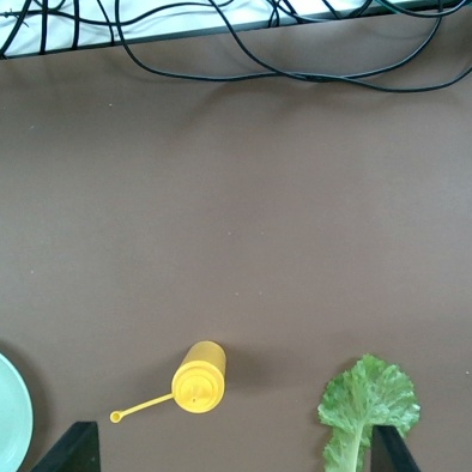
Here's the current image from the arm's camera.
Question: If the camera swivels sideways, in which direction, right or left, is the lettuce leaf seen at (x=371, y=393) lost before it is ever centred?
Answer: Left

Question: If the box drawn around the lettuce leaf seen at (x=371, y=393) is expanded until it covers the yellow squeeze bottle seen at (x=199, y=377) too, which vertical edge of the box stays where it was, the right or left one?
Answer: Right

